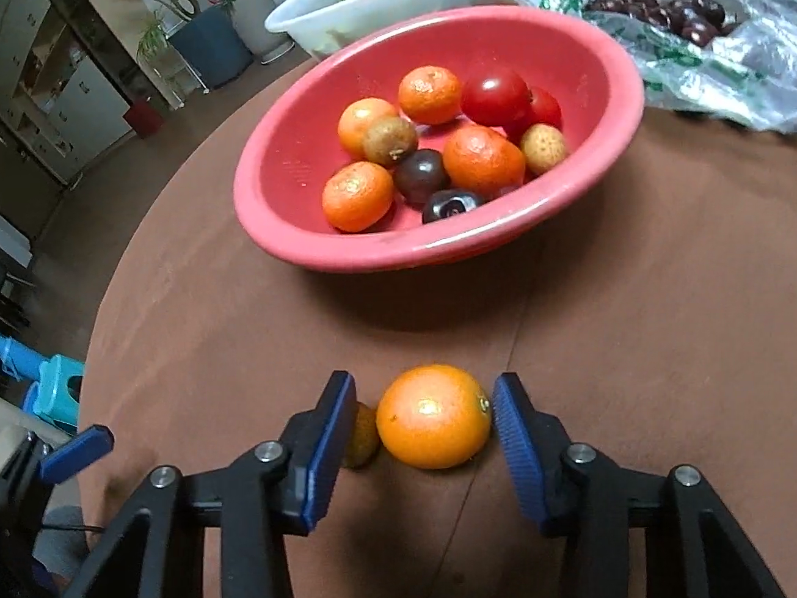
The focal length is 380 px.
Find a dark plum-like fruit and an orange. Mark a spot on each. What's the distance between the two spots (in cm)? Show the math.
Dark plum-like fruit: at (444, 203), depth ~ 15.1 cm
Orange: at (433, 413), depth ~ 10.6 cm
Offset in the image plane ~ 7.1 cm
Depth offset = 15.1 - 10.6 = 4.5 cm
Straight-line distance = sqrt(offset in the image plane**2 + depth offset**2) = sqrt(7.1**2 + 4.5**2) = 8.4 cm
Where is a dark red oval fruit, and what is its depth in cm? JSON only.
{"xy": [494, 98], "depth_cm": 14.6}
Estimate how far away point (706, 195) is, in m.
0.141
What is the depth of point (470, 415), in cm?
10.8
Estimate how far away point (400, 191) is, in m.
0.181
